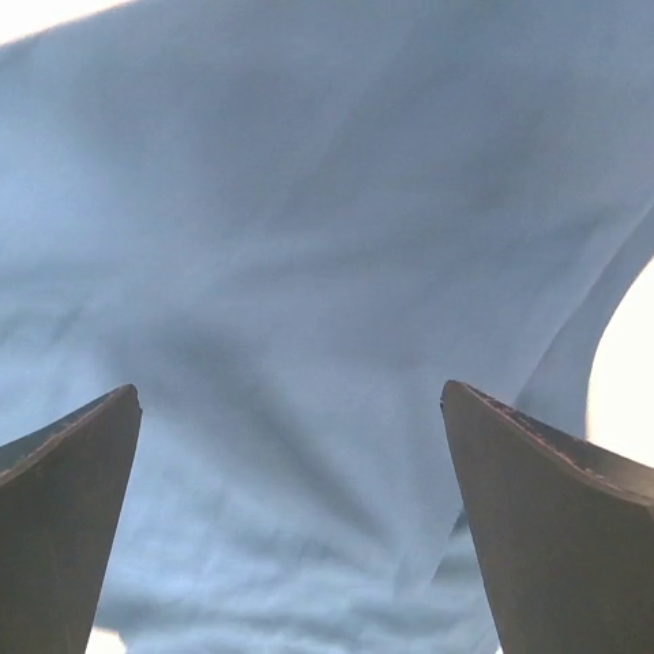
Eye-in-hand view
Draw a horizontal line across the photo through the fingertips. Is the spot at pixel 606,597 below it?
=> Yes.
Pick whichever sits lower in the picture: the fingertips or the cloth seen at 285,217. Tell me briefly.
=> In the picture, the fingertips appear lower than the cloth seen at 285,217.
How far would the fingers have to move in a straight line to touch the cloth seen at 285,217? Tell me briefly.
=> The separation between the fingertips and the cloth seen at 285,217 measures 8.2 cm.
